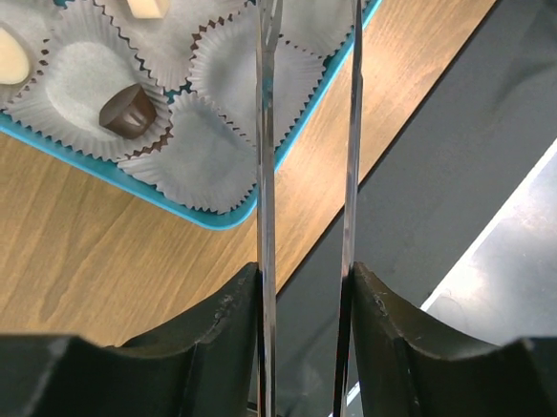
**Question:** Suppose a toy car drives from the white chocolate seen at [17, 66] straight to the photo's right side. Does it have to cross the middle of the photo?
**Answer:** yes

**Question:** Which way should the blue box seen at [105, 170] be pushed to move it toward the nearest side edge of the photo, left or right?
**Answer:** left

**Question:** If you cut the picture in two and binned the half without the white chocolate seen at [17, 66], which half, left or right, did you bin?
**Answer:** right

